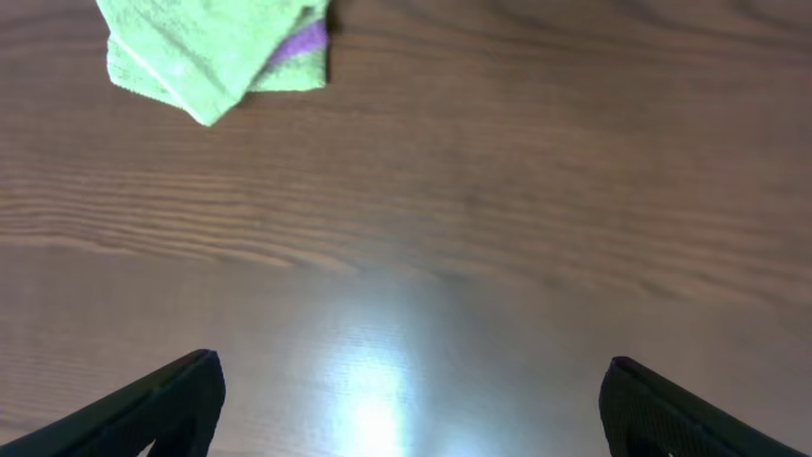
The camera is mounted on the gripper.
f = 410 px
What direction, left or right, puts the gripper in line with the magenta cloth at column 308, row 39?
left
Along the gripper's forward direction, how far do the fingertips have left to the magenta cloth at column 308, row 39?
297 millimeters
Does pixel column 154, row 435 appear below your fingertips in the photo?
yes
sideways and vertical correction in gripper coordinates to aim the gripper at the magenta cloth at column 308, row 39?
left 82 millimeters, then up 63 millimeters
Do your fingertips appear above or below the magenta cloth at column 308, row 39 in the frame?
below
